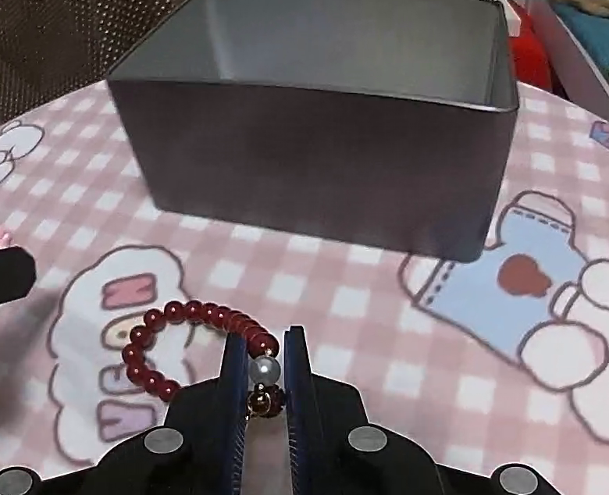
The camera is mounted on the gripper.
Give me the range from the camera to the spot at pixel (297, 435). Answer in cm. roughly 8.3 cm
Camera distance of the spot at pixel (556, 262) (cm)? roughly 17.4 cm
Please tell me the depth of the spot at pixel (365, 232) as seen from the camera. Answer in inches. roughly 7.2 in
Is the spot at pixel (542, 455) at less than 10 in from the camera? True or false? true
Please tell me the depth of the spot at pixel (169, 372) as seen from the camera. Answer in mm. roughly 158 mm
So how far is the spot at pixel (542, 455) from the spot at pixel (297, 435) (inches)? roughly 3.7 in
